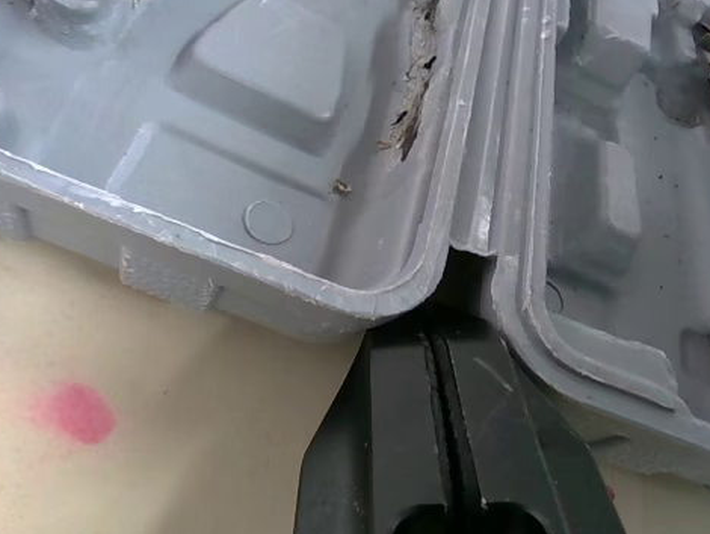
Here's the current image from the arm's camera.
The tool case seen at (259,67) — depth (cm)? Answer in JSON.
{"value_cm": 10.9}
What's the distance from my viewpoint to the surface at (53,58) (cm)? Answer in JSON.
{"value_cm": 10.0}
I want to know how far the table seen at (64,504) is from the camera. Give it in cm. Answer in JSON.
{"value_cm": 8.2}
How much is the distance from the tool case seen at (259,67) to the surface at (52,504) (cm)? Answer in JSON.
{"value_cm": 7.7}
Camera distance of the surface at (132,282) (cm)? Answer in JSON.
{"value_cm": 8.7}
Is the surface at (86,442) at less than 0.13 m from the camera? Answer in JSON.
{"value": true}
